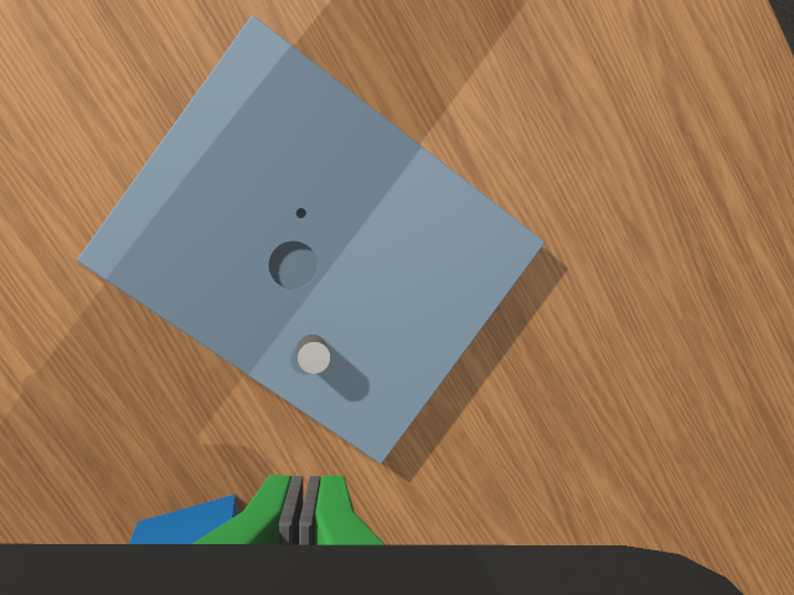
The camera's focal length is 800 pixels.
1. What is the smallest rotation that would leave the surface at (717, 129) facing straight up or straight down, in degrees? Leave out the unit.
0
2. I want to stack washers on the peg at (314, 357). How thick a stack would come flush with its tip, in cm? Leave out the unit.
2
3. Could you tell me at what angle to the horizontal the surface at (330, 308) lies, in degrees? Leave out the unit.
0
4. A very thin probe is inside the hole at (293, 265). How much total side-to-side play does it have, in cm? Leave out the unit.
2
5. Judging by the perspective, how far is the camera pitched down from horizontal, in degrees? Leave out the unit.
78
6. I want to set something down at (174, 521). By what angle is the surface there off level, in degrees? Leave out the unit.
90
